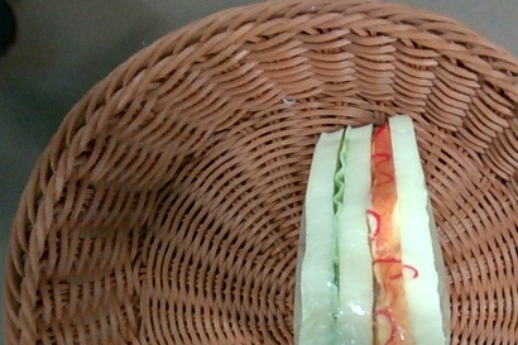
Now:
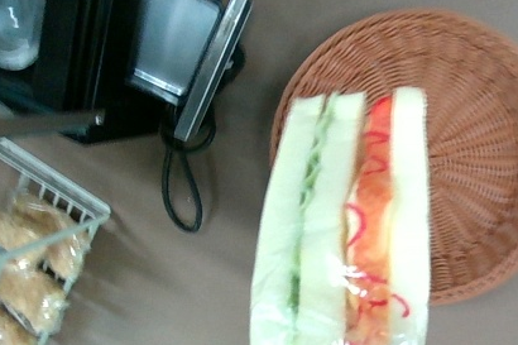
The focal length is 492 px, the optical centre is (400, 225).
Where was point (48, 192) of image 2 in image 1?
out of view
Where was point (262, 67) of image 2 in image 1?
[51, 61]
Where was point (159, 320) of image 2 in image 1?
out of view
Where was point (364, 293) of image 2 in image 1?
moved
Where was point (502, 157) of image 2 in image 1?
[501, 324]
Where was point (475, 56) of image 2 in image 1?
[493, 130]
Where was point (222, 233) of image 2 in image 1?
out of view
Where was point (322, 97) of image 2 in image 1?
moved
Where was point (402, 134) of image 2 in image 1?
moved
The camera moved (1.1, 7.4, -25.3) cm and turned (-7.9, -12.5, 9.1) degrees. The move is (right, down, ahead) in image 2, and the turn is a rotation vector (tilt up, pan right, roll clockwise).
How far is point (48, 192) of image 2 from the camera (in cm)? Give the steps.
Same point in image 1: out of view, so can't triangulate
Estimated depth ~ 61.5 cm
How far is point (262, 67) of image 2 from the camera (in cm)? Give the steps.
Same point in image 1: (51, 61)
Lens distortion: small
Without the rotation = (51, 61) rotated by (7.9, 12.5, -9.1) degrees = (157, 54)
Parallax in x = 157 - 262 = -105 px
Pixels from centre = 157 - 400 = -243 px
Depth = (focal length * move right - pixels from centre * move ahead) / parallax = (492 * 1.1 - (-243) * (-25.3)) / (-105) = (541.2 - 6147.9) / (-105) = -5606.7 / (-105) = 53.4 cm
